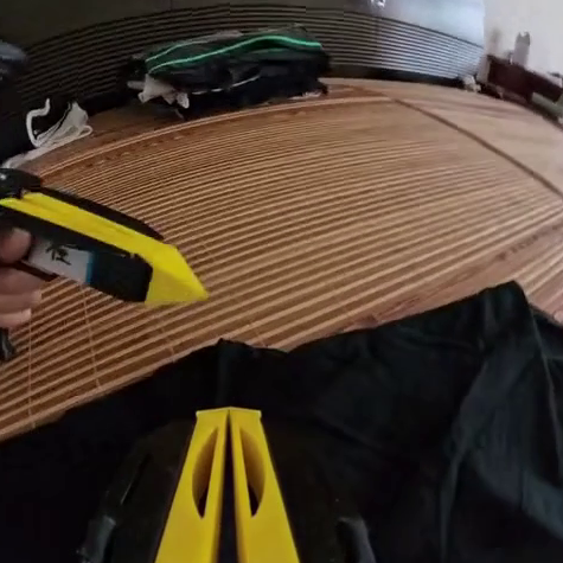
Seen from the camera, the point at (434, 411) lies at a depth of 20.9 cm.
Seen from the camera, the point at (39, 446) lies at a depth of 16.5 cm.
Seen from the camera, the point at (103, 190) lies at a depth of 42.5 cm.
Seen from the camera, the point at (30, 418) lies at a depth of 18.1 cm.
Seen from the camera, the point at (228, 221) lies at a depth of 36.0 cm.
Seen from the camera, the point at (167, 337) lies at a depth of 24.4 cm.
